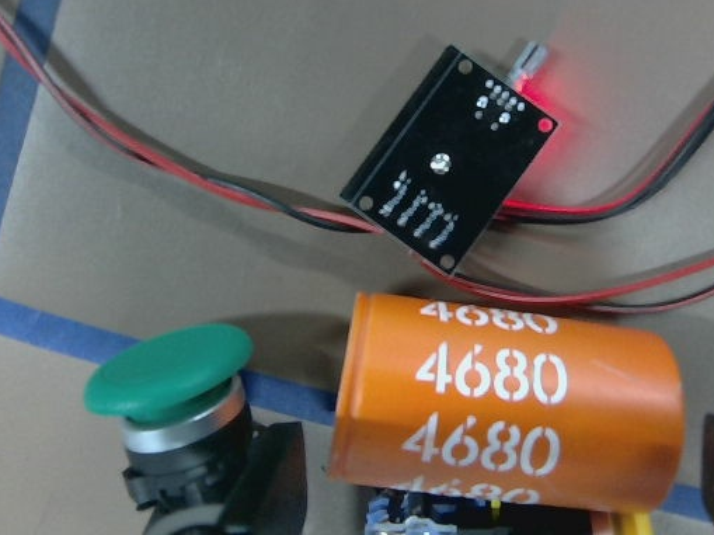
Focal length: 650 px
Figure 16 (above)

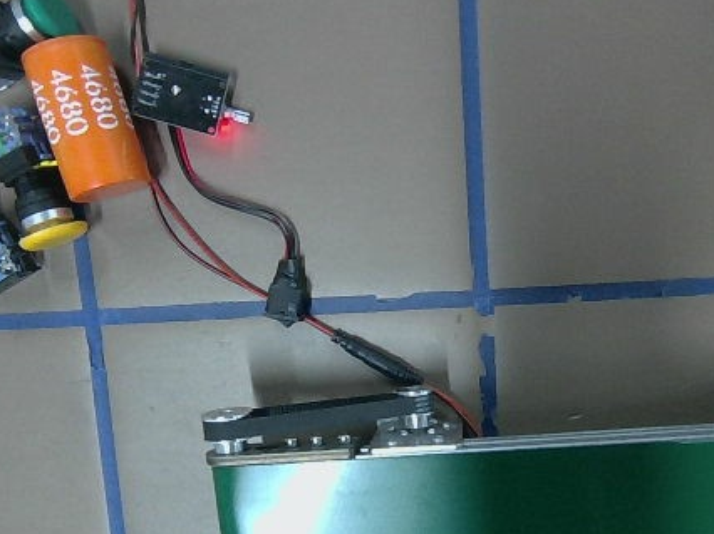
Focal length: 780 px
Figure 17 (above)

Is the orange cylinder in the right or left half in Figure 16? right
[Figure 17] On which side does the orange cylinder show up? left
